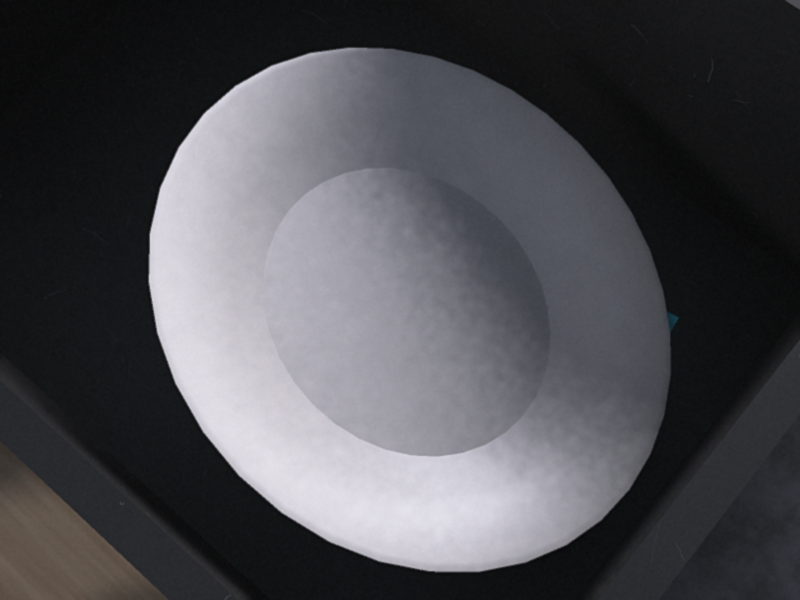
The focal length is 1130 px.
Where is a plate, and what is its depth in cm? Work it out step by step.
Pixel: (409, 309)
Opposite edges: (199, 121), (620, 498)
Size in the image = √((620 − 199)² + (498 − 121)²) = 565 px
True size ≈ 21.1 cm
Distance = focal length × true size ÷ size in the image = 1130 × 21.1 ÷ 565 = 42.2 cm
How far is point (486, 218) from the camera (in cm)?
47.5
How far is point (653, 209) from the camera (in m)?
0.552
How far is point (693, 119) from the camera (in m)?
0.495
